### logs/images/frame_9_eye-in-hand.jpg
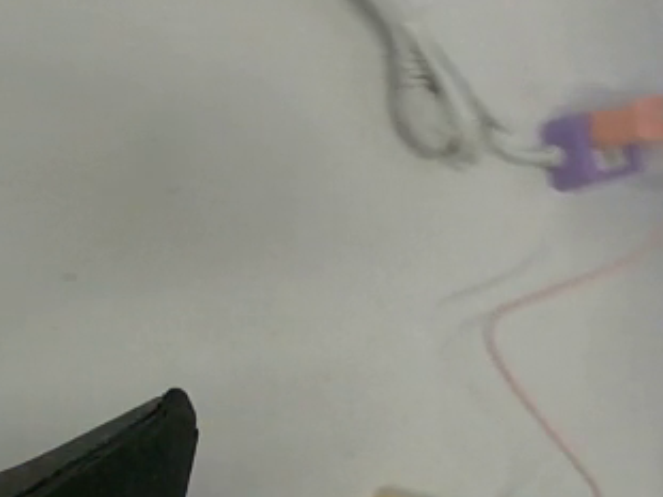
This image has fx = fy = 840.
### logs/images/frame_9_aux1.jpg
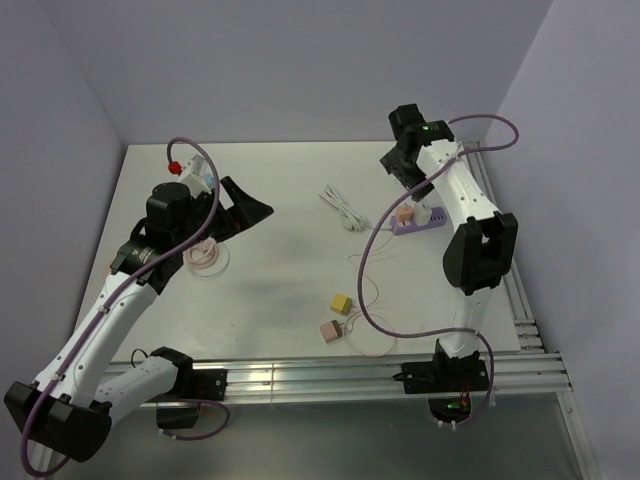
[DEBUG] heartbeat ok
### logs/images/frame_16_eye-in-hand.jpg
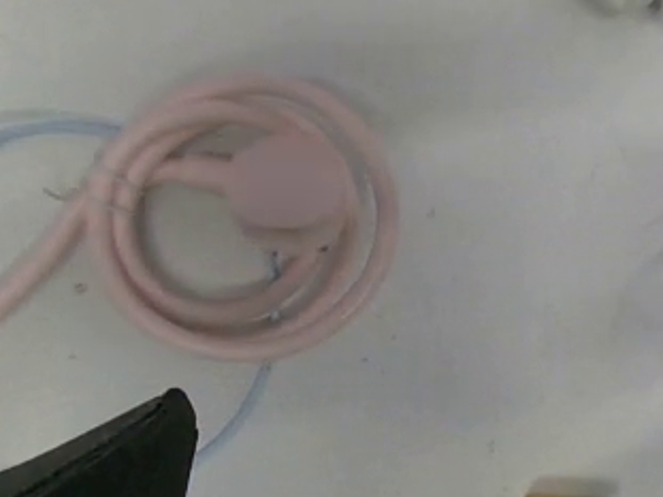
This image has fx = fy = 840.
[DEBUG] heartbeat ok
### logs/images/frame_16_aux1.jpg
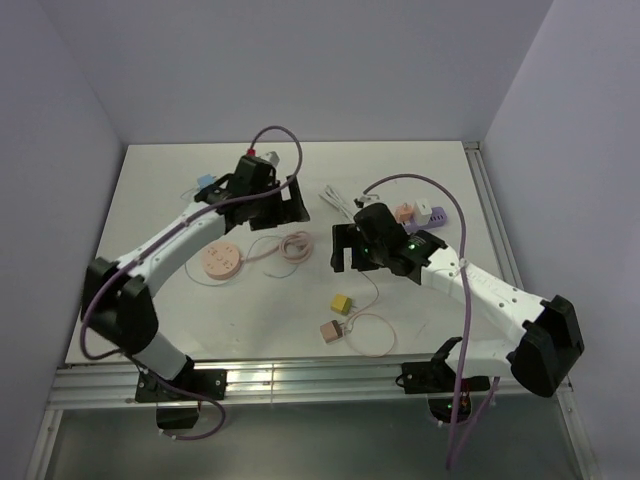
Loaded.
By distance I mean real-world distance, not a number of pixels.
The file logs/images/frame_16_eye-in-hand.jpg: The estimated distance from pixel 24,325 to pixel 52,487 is 18.2 cm.
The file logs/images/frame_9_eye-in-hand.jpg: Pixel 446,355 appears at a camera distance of 50.5 cm.
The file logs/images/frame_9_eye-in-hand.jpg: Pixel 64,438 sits 37.7 cm from the camera.
